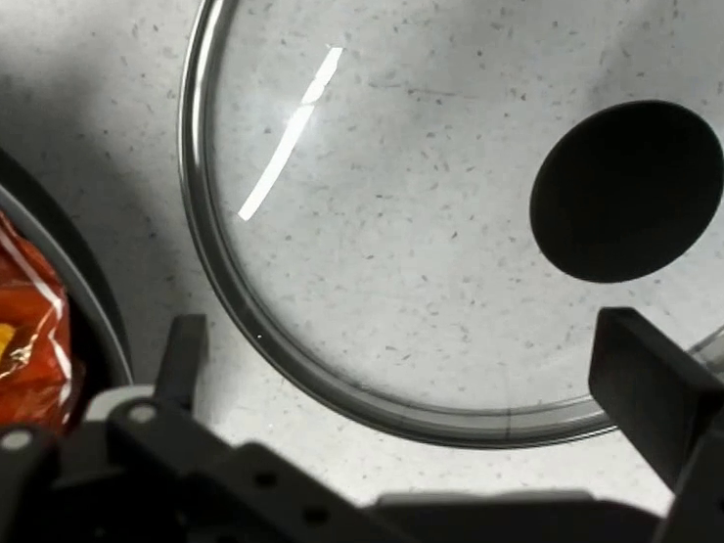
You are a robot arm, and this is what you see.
(1) Q: distance between the surface at [705, 70] and the surface at [17, 145]? (Unit: m) Digits only.
Solution: 0.259
(2) Q: distance between the surface at [574, 438] and the surface at [478, 326]? (Unit: m) Digits only.
Solution: 0.070
(3) Q: distance between the surface at [607, 26] and the surface at [710, 260]? (Unit: m) Digits only.
Solution: 0.114
(4) Need depth of the surface at [607, 26] from the camera. (Unit: m) Digits only.
Solution: 0.274
(5) camera to the surface at [239, 281] distance pls
(Unit: m) Digits only.
Solution: 0.294
